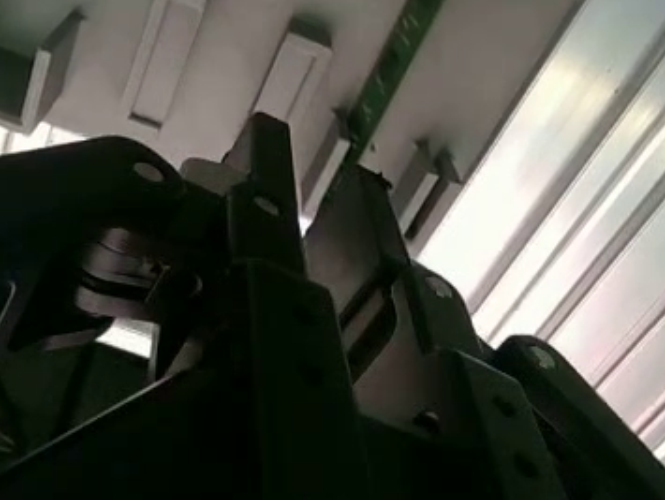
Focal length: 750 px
Operator: Between the spot at 321,298 and the spot at 214,72, which is nearer the lens?
A. the spot at 214,72
B. the spot at 321,298
Robot: B.
Operator: What's the spatial distance between the spot at 44,169 and the spot at 611,482?
A. 17.7 inches
B. 3.5 inches
C. 6.0 inches
D. 10.3 inches
Robot: B.
Operator: Which is closest to the camera between the spot at 238,195 and the spot at 188,420?
A. the spot at 238,195
B. the spot at 188,420
Robot: B.
Operator: For the log: distance between the spot at 238,195 and the spot at 188,420?
A. 1.8 inches
B. 0.4 inches
C. 3.9 inches
D. 0.9 inches
Robot: A.
Operator: Determine the distance from the spot at 214,72 to the spot at 321,298.
A. 13.1 inches
B. 7.6 inches
Robot: B.
Operator: From this vantage point, how far off is the spot at 664,489?
A. 2.4 inches
B. 4.1 inches
C. 1.3 inches
Robot: B.
